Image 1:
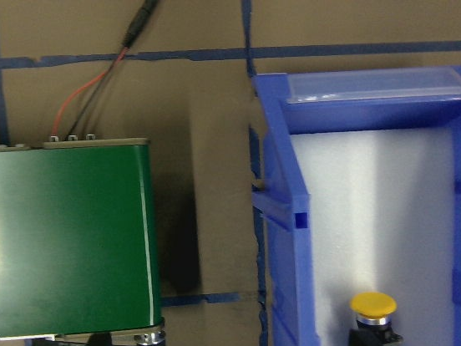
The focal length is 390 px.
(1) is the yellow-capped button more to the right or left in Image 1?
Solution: right
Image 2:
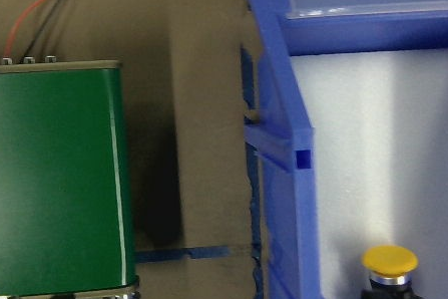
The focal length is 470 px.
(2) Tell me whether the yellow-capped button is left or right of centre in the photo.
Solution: right
